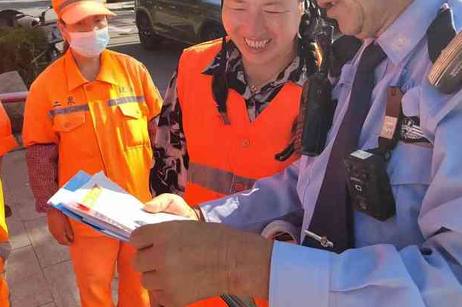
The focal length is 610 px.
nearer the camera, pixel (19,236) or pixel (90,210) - pixel (90,210)
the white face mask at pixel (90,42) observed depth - 207 cm
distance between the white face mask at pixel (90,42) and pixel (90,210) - 102 cm
